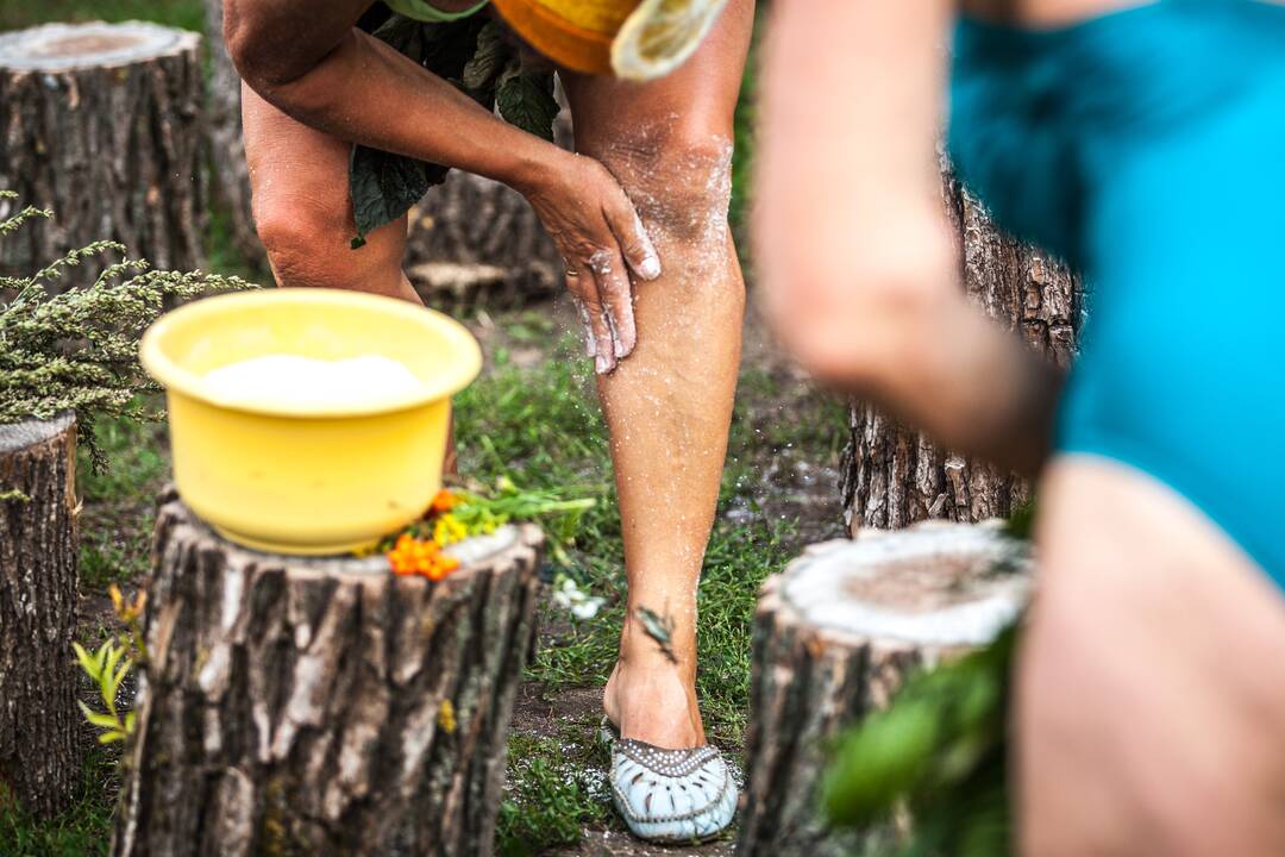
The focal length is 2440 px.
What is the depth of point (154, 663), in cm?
177.0
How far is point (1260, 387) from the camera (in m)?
1.42
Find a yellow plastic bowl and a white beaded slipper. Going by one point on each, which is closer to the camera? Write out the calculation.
Yellow plastic bowl: pixel (307, 443), depth: about 166.5 cm
White beaded slipper: pixel (671, 790), depth: about 204.8 cm
Depths: 166.5 < 204.8
Closer to the camera: yellow plastic bowl
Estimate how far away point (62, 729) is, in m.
2.08
